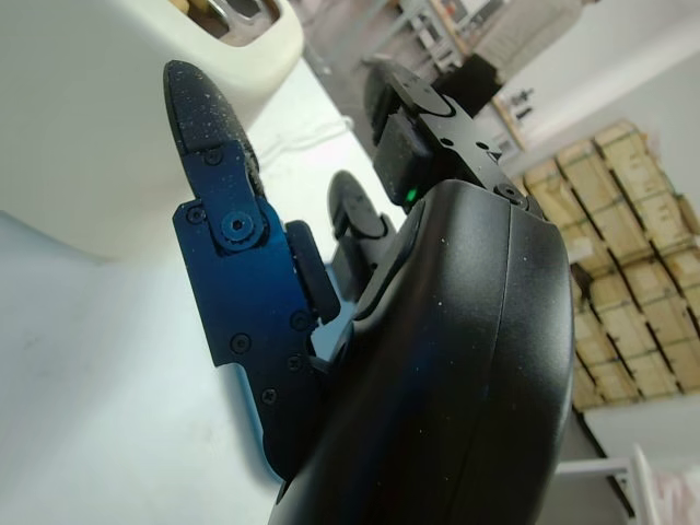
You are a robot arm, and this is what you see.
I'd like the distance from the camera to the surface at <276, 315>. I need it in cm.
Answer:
That's 6.6cm.
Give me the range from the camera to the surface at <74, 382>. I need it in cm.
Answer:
The depth is 18.1cm.
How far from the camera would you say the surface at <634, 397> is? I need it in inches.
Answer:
The depth is 102.7in.
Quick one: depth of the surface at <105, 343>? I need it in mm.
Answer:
Depth: 199mm.
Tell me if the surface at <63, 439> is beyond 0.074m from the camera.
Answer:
Yes.
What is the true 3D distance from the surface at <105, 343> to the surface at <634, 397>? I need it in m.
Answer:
The distance is about 3.644m.
